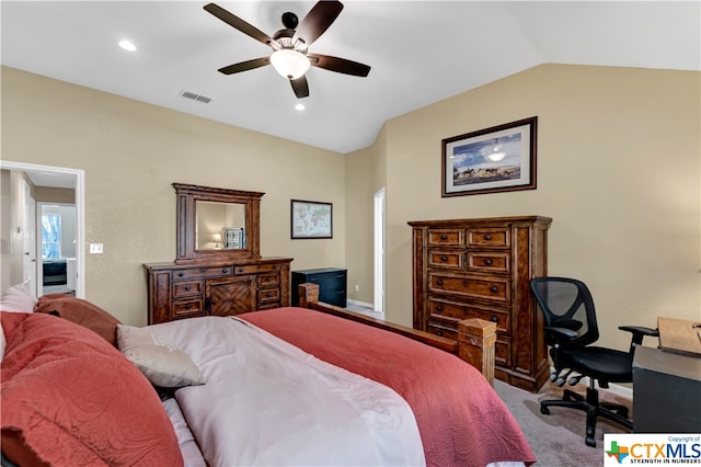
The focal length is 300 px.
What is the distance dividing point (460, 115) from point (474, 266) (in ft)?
6.00

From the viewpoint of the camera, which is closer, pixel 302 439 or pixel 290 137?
pixel 302 439

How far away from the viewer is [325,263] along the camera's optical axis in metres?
5.67

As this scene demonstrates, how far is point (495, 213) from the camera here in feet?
10.8

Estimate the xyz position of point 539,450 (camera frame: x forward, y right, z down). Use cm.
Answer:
(193, 121, 139)

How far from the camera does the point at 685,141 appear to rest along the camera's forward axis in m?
2.30

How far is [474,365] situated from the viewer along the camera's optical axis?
5.13 feet

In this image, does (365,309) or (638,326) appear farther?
(365,309)

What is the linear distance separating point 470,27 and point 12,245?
5918 millimetres

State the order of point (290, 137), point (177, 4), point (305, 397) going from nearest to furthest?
point (305, 397), point (177, 4), point (290, 137)

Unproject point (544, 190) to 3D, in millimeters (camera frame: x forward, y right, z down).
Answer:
(2977, 1923, -428)

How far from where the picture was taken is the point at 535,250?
103 inches

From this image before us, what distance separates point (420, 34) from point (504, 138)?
1443 mm

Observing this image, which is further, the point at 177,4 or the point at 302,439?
the point at 177,4

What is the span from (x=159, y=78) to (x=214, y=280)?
2.33 m

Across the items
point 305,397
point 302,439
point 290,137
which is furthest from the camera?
point 290,137

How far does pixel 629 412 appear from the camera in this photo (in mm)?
2307

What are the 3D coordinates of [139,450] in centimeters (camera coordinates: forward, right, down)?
(77, -54, 55)

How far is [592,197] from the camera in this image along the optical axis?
271cm

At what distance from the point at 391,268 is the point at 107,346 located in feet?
11.4

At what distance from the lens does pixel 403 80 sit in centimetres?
323

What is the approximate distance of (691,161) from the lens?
2.28 m

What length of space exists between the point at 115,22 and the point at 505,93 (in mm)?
3593
